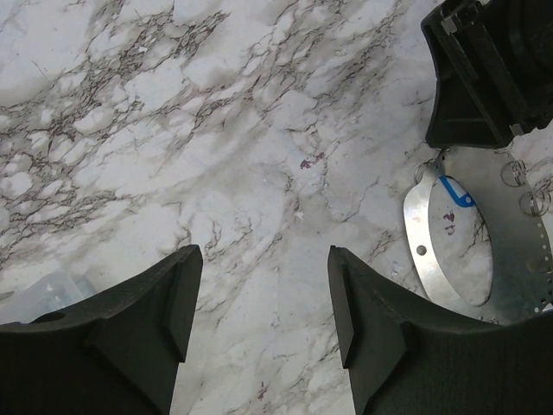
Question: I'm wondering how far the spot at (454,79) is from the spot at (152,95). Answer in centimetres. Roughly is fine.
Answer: 26 centimetres.

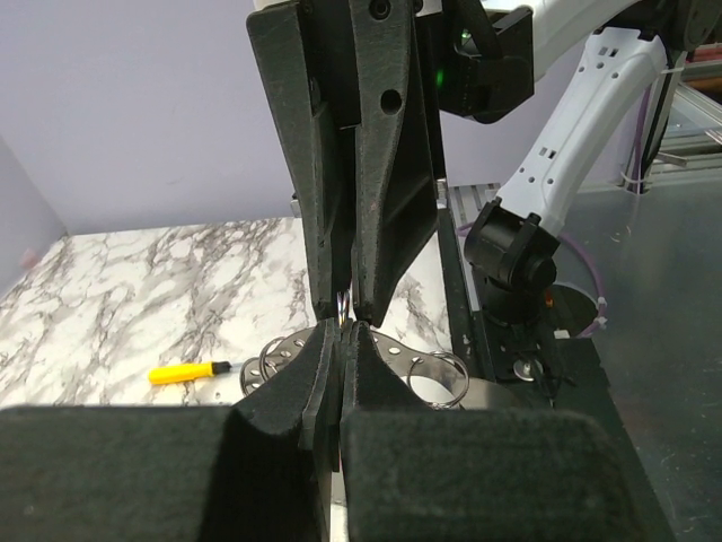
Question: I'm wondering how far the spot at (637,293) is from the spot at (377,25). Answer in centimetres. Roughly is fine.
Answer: 53 centimetres.

